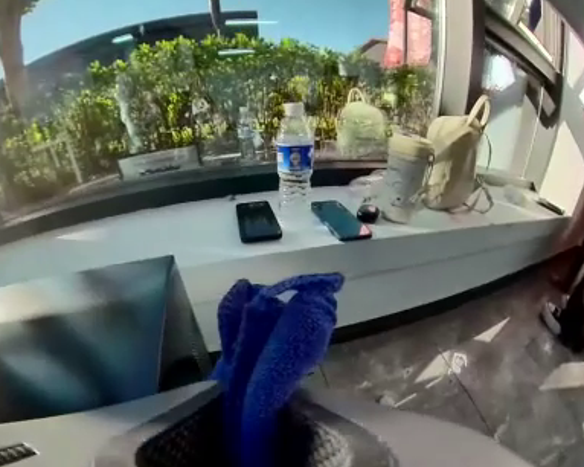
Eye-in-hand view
**Question:** How far is the cloth at (x=264, y=347) from where the picture was taken?
a: 5.7 inches
b: 9.6 inches
c: 3.4 inches
d: 16.0 inches
**Answer:** c

**Question:** How far into the scene is pixel (x=38, y=299), counting from the camera?
a: 26.1 inches
b: 5.7 inches
c: 56.0 inches
d: 12.2 inches
**Answer:** b

**Question:** Find the distance between the fridge at (x=43, y=331) and the camera.
a: 4.6 inches
b: 8.0 inches
**Answer:** a

**Question:** Pixel (x=404, y=333) vs pixel (x=180, y=267), which is nearer the lens?
a: pixel (x=180, y=267)
b: pixel (x=404, y=333)
**Answer:** a

